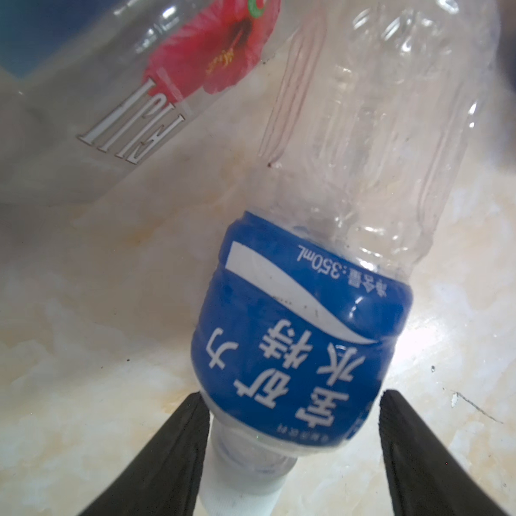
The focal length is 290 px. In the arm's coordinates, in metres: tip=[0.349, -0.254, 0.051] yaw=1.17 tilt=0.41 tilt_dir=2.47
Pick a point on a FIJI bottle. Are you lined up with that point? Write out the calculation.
FIJI bottle: at (124, 116)
Spot straight below the gripper: (289, 412)
Error right in the image ≈ -0.046 m
Error up in the image ≈ 0.085 m
Image right, in the arm's axes = (cos(yaw), sin(yaw)) = (cos(1.17), sin(1.17)) = (0.390, 0.921)
Image up, in the arm's axes = (-sin(yaw), cos(yaw)) = (-0.921, 0.390)
Move = error right * image right + error up * image up = -0.046 * (0.390, 0.921) + 0.085 * (-0.921, 0.390) = (-0.096, -0.009) m
New position = tip + move = (0.349, -0.254) + (-0.096, -0.009) = (0.253, -0.263) m
Distance to move = sqrt((-0.096)^2 + (-0.009)^2) = 0.096 m
Lined up (within 0.02 m)? 0.096 >= 0.02, so no
